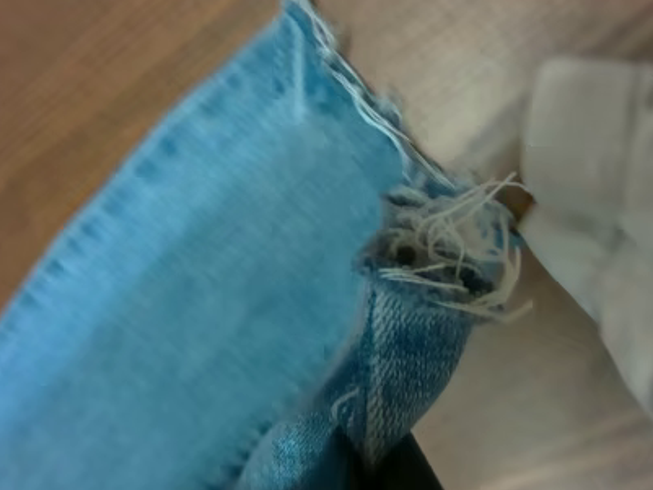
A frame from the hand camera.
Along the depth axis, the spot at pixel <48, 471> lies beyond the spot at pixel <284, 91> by 8.8 cm.
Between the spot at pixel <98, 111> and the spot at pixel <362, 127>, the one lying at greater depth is the spot at pixel <98, 111>.
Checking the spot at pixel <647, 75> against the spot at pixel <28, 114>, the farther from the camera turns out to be the spot at pixel <28, 114>.
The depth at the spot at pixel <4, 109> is 25.3 cm.
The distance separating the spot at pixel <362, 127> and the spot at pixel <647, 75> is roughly 9.3 cm.
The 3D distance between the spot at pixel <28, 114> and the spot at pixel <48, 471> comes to 18.4 cm.
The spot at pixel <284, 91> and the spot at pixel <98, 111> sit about 8.8 cm from each other.
